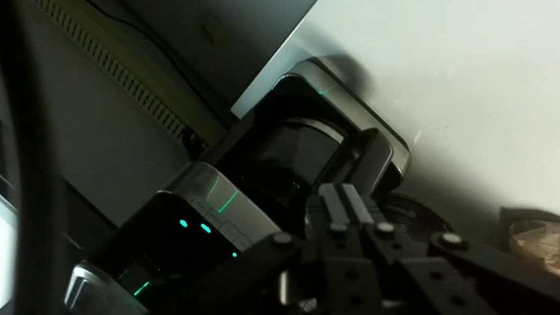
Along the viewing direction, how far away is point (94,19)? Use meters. 0.744 m
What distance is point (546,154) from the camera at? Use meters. 0.430 m
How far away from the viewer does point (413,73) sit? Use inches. 17.8 in
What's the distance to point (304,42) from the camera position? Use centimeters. 49.5 cm
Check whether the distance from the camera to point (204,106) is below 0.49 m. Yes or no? no
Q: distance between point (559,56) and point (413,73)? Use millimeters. 132 mm
